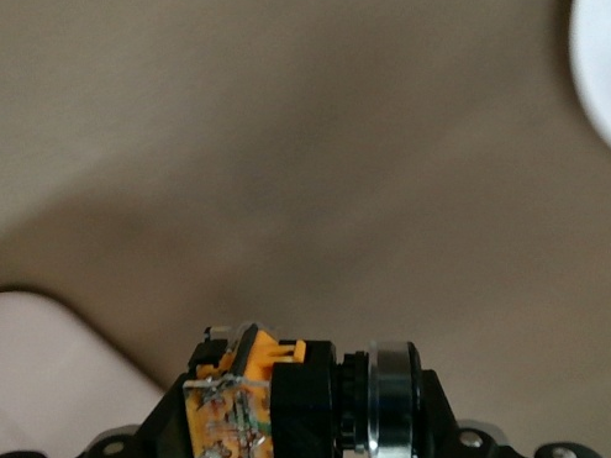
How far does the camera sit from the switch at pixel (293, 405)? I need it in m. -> Roughly 0.130 meters from the viewpoint.
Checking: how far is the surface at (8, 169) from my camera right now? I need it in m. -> The depth is 0.308 meters.
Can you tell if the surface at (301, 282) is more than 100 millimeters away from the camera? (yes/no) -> yes
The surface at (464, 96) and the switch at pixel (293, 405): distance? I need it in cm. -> 18.2 centimeters or so.
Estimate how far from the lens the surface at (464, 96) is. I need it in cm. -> About 24.0 centimeters.
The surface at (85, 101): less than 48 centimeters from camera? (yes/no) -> yes
